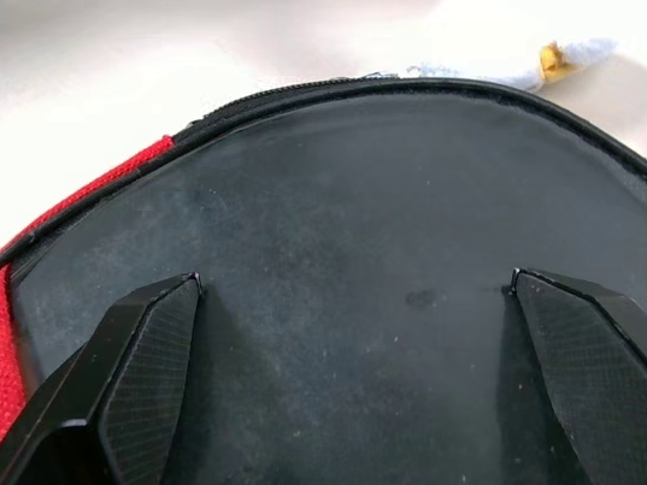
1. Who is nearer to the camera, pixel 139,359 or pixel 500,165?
pixel 139,359
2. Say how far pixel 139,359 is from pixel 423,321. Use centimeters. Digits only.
5.8
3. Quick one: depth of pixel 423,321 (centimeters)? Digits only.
10.1
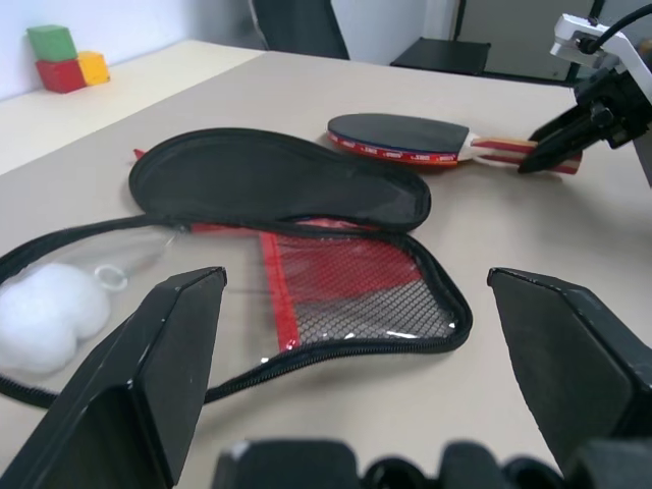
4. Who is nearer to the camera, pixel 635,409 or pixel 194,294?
pixel 635,409
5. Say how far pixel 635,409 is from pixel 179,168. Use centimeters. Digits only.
37.3
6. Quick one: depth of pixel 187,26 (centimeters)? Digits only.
83.2
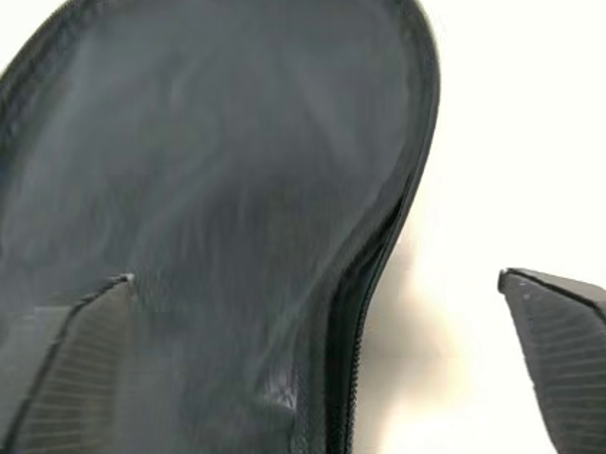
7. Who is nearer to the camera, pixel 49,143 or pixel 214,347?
pixel 214,347
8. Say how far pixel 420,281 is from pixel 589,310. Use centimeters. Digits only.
9.0
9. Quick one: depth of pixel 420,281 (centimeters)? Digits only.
17.1
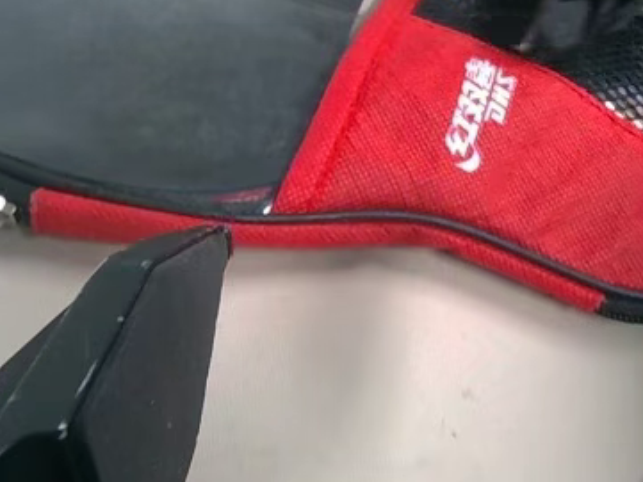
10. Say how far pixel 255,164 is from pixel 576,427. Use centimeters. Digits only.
10.4
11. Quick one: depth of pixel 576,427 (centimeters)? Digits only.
17.4
